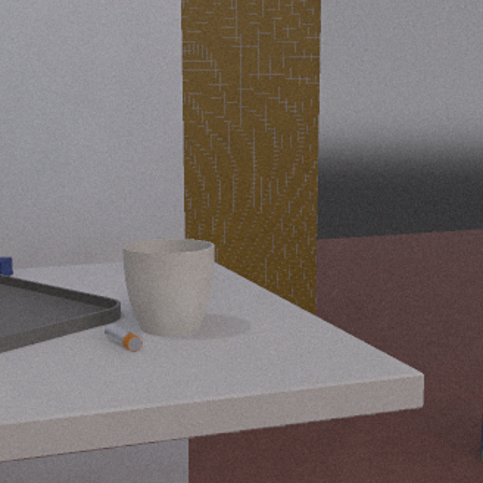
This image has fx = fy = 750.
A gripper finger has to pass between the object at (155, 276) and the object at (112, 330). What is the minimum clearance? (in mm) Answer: 23
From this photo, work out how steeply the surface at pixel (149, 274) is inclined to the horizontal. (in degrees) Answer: 87
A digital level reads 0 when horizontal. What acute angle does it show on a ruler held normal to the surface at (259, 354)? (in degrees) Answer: 90
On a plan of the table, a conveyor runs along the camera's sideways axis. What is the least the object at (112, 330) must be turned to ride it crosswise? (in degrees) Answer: 34
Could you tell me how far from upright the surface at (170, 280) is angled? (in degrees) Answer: 5
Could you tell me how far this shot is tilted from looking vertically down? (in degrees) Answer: 81
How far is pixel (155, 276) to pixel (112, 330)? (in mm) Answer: 63
